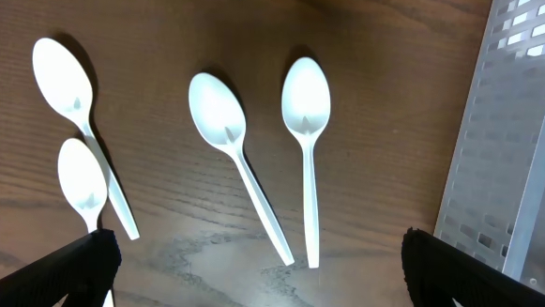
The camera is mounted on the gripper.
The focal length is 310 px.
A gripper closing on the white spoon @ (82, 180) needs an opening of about 3.5 centimetres.
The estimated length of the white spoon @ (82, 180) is 6.8 centimetres.
